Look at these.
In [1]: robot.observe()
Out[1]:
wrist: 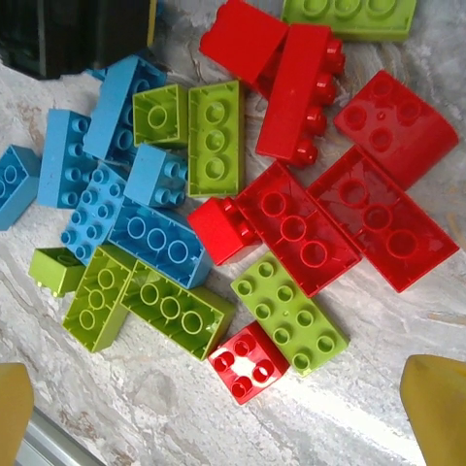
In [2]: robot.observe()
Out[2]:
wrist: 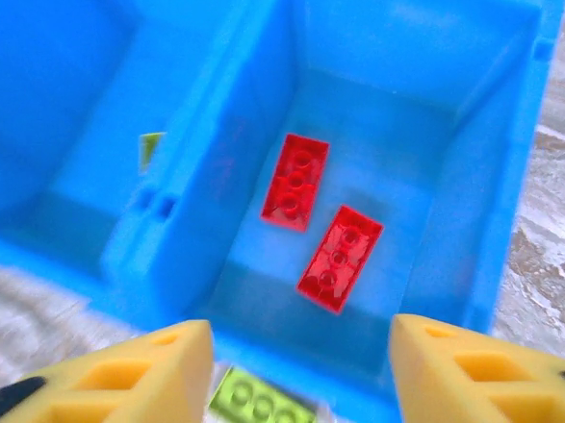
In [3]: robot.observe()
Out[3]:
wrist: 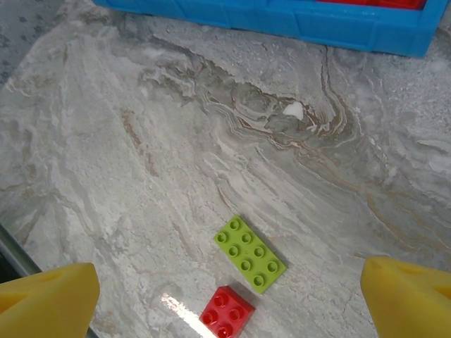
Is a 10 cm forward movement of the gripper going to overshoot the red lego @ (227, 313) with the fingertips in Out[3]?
Yep

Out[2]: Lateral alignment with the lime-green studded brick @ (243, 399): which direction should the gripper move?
Left

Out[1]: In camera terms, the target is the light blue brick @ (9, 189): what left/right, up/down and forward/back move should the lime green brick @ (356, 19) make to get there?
22.4 cm to the left, then 7.5 cm down, then 9.1 cm forward

